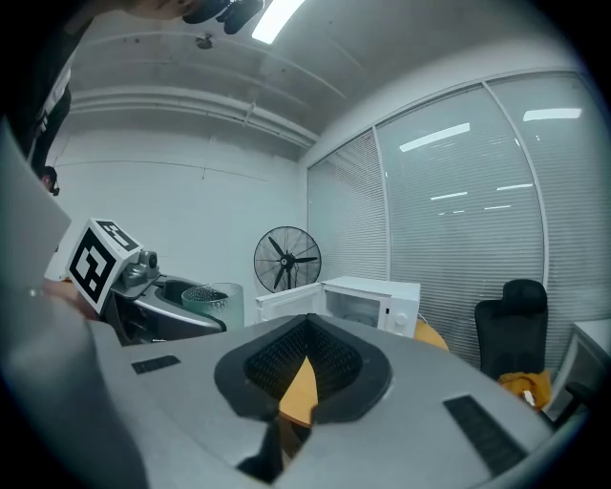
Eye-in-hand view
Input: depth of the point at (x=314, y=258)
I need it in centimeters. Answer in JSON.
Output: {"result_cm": 149.1}
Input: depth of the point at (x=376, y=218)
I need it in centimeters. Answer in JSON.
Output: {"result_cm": 113.5}
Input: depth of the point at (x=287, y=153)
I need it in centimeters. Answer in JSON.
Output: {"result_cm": 204.1}
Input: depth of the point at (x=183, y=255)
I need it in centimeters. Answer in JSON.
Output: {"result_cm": 127.8}
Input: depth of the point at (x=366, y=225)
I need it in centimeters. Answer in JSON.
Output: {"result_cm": 121.4}
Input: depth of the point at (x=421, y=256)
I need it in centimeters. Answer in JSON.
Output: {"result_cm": 83.7}
